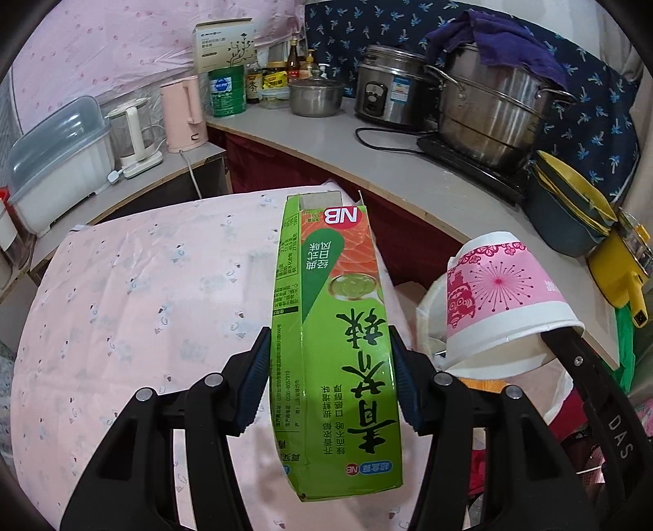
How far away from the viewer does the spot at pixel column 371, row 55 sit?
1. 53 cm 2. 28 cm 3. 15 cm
1
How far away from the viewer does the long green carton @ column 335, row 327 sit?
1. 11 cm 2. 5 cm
1
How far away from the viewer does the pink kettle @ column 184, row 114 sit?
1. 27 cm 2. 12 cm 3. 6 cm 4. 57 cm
4
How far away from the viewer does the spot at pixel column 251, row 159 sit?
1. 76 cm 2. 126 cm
1
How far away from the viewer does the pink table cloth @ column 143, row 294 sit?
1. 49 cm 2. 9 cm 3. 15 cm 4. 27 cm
4
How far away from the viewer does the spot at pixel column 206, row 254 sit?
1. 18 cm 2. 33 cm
2
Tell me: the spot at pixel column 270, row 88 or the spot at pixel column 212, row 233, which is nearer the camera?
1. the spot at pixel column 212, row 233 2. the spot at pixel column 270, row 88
1
